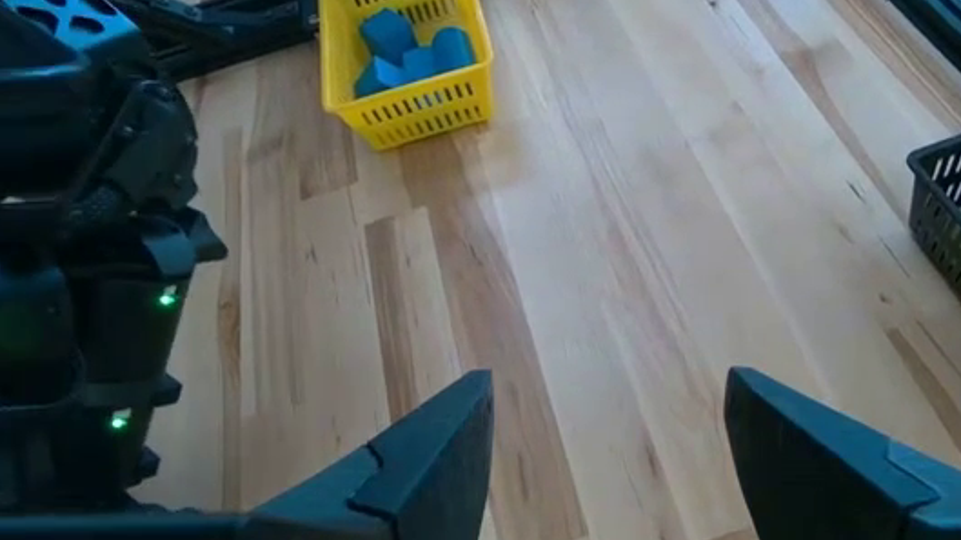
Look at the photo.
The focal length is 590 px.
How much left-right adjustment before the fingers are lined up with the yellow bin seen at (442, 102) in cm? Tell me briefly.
For the yellow bin: 9.2 cm left.

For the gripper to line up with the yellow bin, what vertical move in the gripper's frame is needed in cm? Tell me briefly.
Target offset 3.5 cm up.

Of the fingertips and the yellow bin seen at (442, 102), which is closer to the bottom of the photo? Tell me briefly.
The fingertips are closer to the bottom edge than the yellow bin seen at (442, 102).

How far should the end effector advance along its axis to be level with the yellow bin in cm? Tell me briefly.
About 32.0 cm.

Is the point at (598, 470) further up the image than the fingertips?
No.

